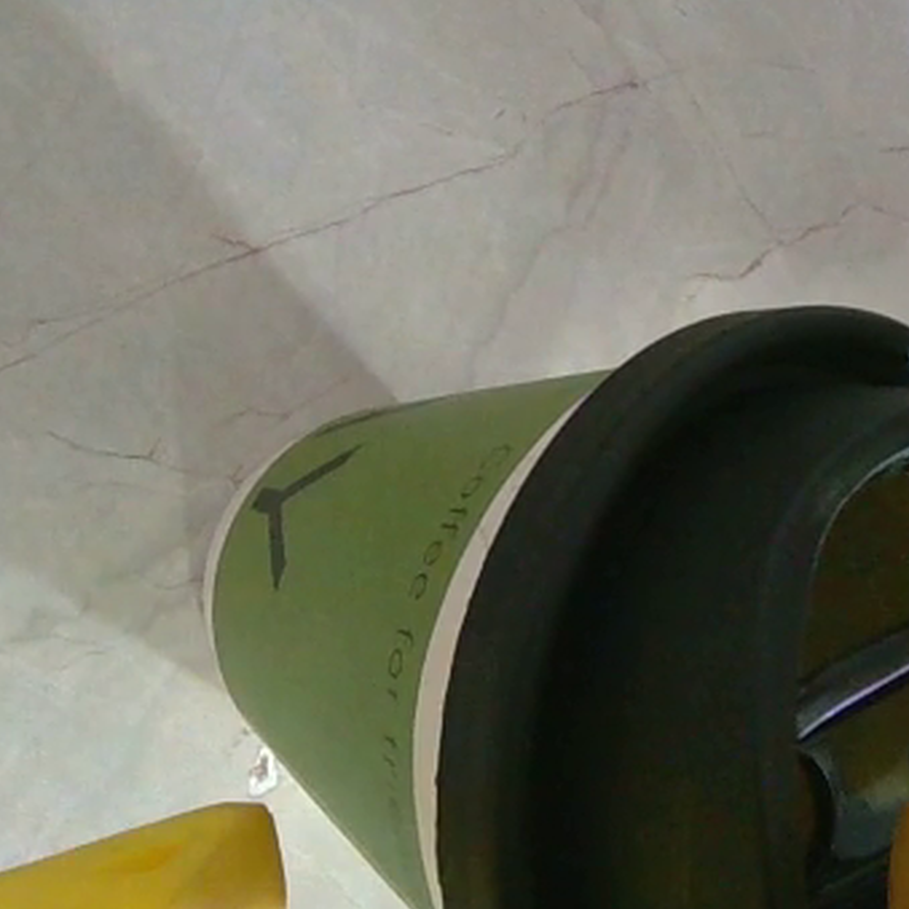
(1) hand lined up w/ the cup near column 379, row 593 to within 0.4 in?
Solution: no
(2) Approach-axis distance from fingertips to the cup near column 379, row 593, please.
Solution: 3.0 cm
